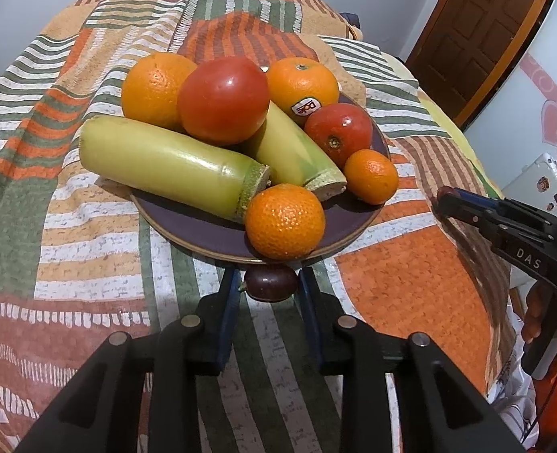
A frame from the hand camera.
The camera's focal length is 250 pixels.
**Question:** please estimate depth for the spot at (363, 173)
Give it in inches. Roughly is fine.
**Answer:** 5 inches

**Question:** please estimate depth for the spot at (282, 81)
Give it in inches. Roughly is fine.
**Answer:** 6 inches

**Question:** please estimate depth for the spot at (409, 52)
Give it in inches. Roughly is fine.
**Answer:** 61 inches

**Question:** please estimate depth for the spot at (240, 92)
Give it in inches. Roughly is fine.
**Answer:** 4 inches

**Question:** please estimate depth for the spot at (192, 22)
Give it in inches. Roughly is fine.
**Answer:** 10 inches

